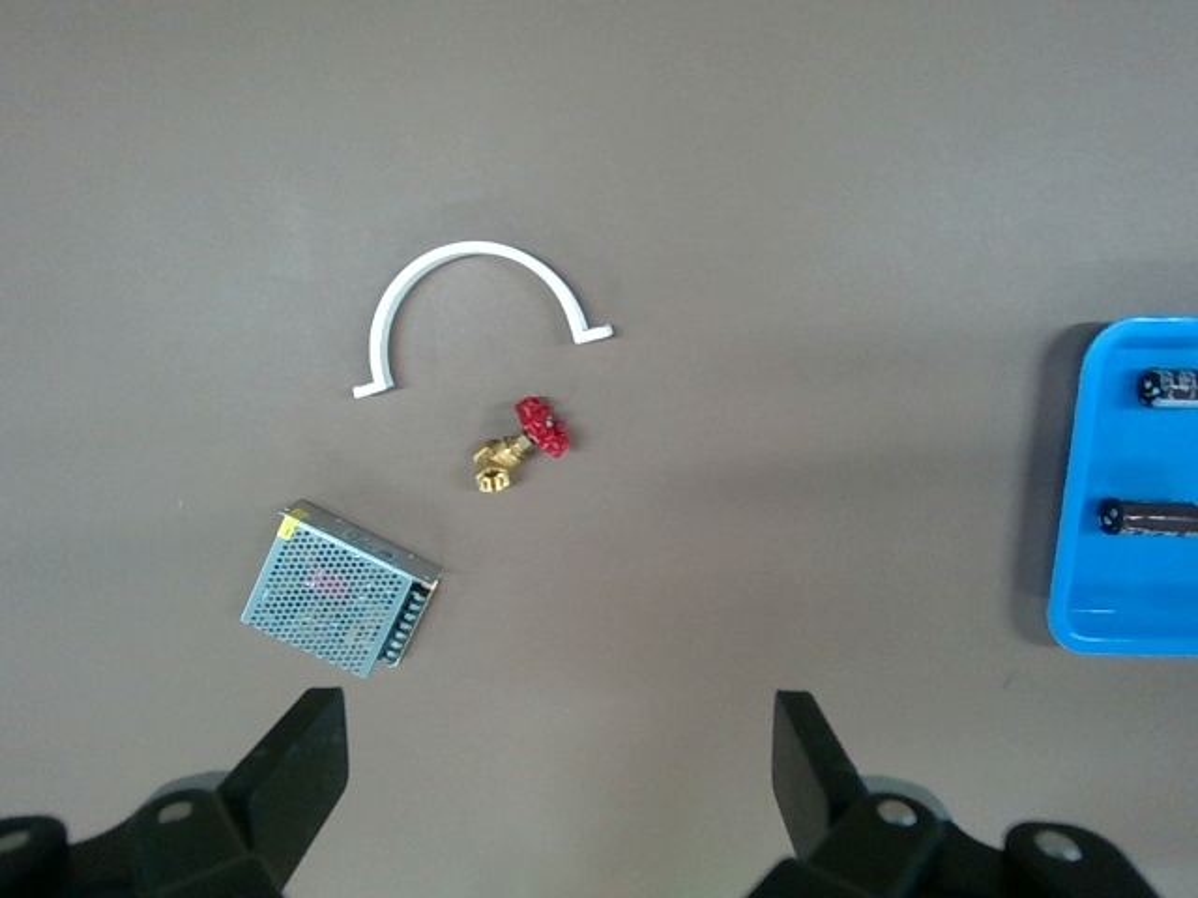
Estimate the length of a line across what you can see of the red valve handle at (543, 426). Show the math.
Physical size ~ 5.0 cm
Endpoints: (522, 399), (563, 452)
Apparent size = sqrt((563 - 522)**2 + (452 - 399)**2) = 67 px
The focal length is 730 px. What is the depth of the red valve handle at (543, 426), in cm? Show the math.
Depth = focal length * physical size / apparent size = 730 * 5.0 / 67 = 54.5 cm
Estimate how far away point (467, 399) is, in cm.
56.9
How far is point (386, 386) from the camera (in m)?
0.550
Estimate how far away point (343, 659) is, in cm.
59.0
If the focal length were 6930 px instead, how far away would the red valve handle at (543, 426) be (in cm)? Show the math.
Depth = focal length * physical size / apparent size = 6930 * 5.0 / 67 = 517.2 cm
